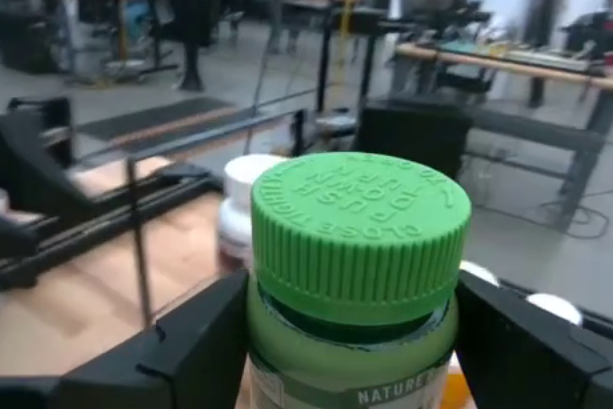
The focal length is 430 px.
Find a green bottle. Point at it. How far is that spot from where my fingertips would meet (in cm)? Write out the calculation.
Where the fingertips would meet: at (354, 285), depth ≈ 10.9 cm
Green bottle: at (361, 215), depth ≈ 8.1 cm
Forward = object depth - fingertip depth = 8.1 - 10.9 = -2.8 cm
Right of the fingertips ≈ -0.1 cm
Down from the fingertips ≈ -1.8 cm
Total distance = √(forward² + right² + down²) = √((-2.8)² + (-0.1)² + (-1.8)²) = 3.3 cm
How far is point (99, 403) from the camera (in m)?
0.042
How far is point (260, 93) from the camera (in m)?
4.048
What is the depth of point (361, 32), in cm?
292.8
